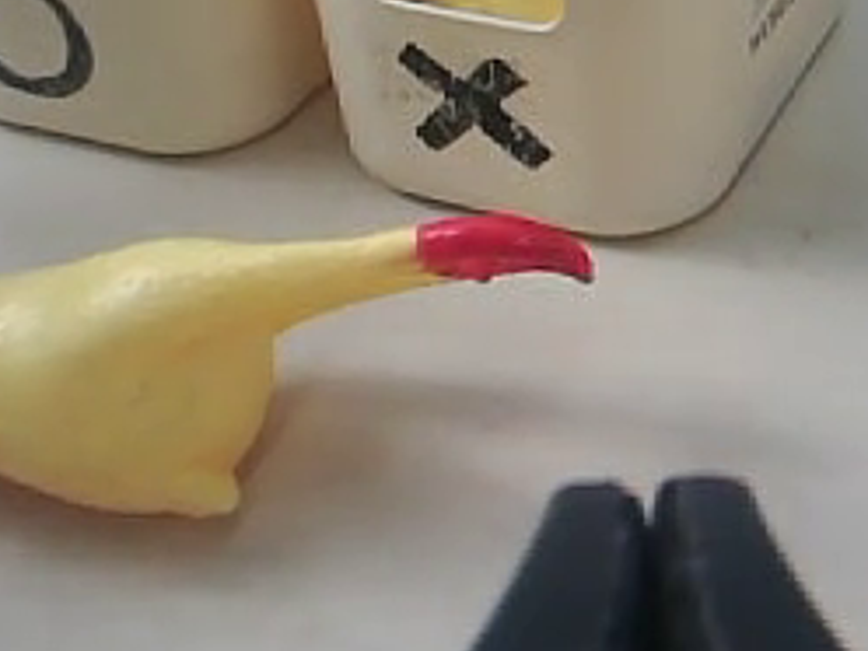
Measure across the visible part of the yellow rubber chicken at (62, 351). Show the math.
Actual span ≈ 6.9 cm
Edges: (57, 269), (72, 503)
Apparent span = √((72 - 57)² + (503 - 269)²) = 234 px
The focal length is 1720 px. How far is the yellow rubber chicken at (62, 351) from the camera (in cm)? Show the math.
Depth = focal length · actual span / apparent span = 1720 · 6.9 / 234 = 50.7 cm
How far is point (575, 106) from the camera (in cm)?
59.2
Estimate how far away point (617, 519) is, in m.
0.110
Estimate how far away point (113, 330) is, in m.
0.488
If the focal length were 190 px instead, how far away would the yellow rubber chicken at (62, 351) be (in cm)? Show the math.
Depth = focal length · actual span / apparent span = 190 · 6.9 / 234 = 5.6 cm
